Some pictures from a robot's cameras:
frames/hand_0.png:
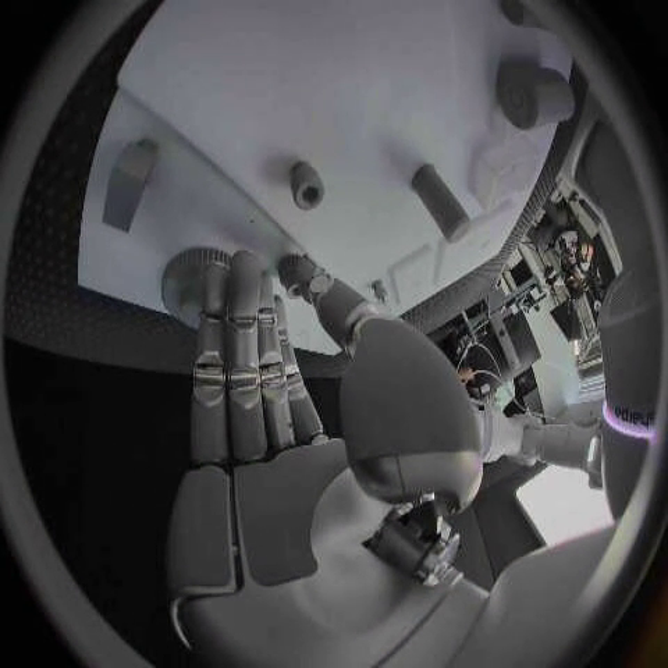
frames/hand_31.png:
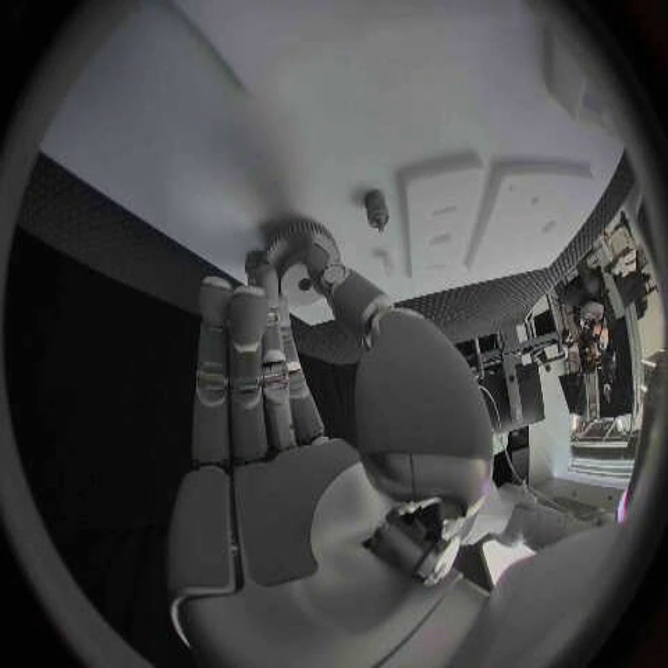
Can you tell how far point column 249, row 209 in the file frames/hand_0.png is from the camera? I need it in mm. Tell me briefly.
Close to 86 millimeters.
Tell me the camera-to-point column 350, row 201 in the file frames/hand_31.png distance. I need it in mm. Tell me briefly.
The camera is 108 millimeters from point column 350, row 201 in the file frames/hand_31.png.
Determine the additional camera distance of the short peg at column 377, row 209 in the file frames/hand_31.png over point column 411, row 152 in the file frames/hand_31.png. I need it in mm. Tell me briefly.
I'd say 23 millimeters.
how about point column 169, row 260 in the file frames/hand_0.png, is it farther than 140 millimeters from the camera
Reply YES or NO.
NO.
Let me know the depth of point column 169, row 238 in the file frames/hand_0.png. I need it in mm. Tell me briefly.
It's 75 millimeters away.
